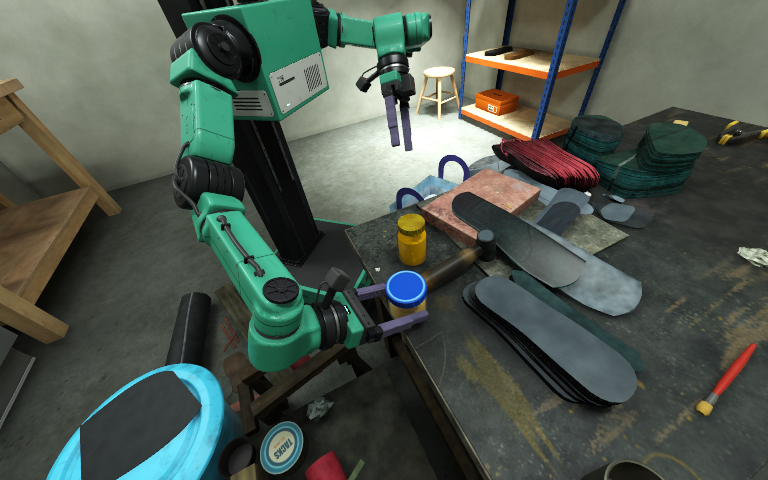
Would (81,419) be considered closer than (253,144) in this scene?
No

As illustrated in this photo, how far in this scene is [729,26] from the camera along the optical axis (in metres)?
1.333

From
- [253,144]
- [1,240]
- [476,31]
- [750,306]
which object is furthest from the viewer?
[476,31]

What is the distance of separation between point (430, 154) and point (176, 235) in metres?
1.877

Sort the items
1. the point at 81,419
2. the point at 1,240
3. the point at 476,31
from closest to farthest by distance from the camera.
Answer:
the point at 81,419 → the point at 1,240 → the point at 476,31

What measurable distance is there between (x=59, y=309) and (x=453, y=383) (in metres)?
2.035

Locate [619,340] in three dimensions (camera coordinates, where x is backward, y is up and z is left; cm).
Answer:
(-42.0, -15.2, -35.7)

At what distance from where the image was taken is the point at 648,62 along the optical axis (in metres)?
1.641

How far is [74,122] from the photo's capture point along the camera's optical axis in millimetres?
2012

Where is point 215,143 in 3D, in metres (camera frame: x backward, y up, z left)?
(-0.473, 0.165, 0.287)

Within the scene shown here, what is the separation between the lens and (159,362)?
3.759ft

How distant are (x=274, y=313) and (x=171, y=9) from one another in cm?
73.0

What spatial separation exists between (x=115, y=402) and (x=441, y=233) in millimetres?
962

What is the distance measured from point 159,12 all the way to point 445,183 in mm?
2263

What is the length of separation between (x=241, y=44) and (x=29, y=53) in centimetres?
244.5

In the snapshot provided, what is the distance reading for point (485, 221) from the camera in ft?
1.957

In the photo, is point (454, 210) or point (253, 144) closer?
point (454, 210)

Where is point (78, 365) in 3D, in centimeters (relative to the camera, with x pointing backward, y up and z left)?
(-117.5, -53.2, 129.4)

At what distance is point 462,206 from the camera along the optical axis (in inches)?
25.27

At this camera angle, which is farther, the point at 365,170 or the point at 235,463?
the point at 365,170

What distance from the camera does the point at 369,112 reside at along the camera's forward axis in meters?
2.895

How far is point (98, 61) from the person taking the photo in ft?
6.196

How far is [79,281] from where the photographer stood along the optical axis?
5.109ft
